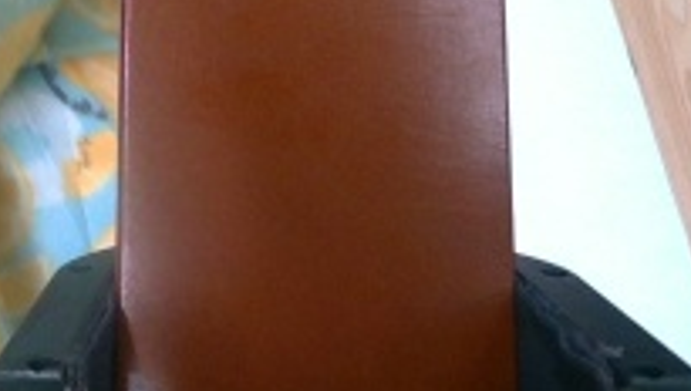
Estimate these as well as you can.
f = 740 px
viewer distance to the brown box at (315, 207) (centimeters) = 8.1
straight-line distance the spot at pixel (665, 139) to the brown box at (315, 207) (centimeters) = 36.8
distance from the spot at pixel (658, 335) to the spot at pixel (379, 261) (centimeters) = 31.2
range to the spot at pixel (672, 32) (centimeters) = 43.0
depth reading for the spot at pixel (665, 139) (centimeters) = 40.9
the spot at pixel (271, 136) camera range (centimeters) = 8.3
